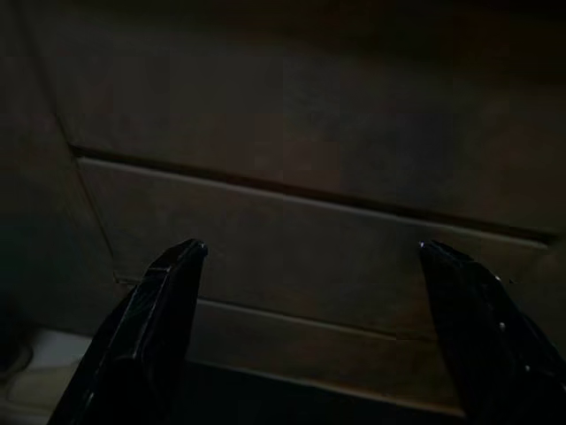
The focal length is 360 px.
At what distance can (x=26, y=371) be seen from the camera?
70.5 cm

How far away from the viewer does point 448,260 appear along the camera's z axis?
96mm

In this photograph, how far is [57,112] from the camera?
0.336 metres

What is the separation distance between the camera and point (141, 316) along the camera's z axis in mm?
71

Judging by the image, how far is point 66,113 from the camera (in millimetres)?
337

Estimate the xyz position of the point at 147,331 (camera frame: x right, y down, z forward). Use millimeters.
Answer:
(-26, 23, 68)

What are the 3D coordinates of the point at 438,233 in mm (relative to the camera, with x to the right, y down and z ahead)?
(153, 25, 362)

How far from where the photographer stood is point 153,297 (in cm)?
7.6

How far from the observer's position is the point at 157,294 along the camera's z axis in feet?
0.252

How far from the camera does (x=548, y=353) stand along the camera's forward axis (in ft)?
0.220

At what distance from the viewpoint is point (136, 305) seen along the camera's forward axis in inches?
2.92
